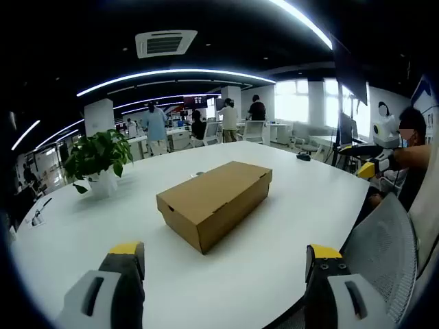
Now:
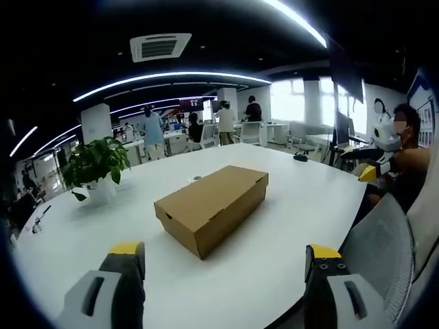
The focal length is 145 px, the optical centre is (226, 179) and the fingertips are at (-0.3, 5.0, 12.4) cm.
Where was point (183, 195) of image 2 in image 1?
[186, 189]
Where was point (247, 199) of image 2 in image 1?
[251, 194]
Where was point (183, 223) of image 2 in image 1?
[185, 215]
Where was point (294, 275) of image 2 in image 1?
[295, 274]
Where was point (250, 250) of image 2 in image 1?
[252, 246]
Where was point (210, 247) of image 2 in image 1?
[212, 242]
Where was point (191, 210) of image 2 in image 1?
[194, 203]
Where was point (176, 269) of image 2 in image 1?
[177, 263]
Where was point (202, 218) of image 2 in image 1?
[205, 211]
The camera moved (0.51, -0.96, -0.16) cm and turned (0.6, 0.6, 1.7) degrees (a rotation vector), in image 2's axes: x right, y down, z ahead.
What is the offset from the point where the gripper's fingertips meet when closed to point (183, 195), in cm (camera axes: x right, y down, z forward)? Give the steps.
Match in image 1: (186, 189)
Lens distortion: small
Without the rotation = (186, 189) rotated by (-0.6, -0.6, -1.7) degrees = (185, 192)
Disparity in y = 192 - 195 = -3 px, too small to triangulate
Estimated depth ≈ 34.1 cm
Right of the camera ≈ -10.5 cm
Down from the camera ≈ 4.0 cm
From the fingertips = (right, down, depth) - fingertips = (-10.5, 4.0, 34.1) - (-0.3, 5.0, 12.4) = (-10.2, -1.0, 21.7) cm
Would closing now pinch that exact spot? no
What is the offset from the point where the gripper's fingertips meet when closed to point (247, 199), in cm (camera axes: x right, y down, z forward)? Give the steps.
Match in image 1: (251, 194)
Lens distortion: small
Without the rotation = (251, 194) rotated by (-0.6, -0.6, -1.7) degrees = (250, 195)
Disparity in y = 195 - 199 = -4 px, too small to triangulate
Estimated depth ≈ 35.7 cm
Right of the camera ≈ 5.4 cm
Down from the camera ≈ 5.0 cm
From the fingertips = (right, down, depth) - fingertips = (5.4, 5.0, 35.7) - (-0.3, 5.0, 12.4) = (5.7, 0.0, 23.3) cm
Would closing now pinch that exact spot? no
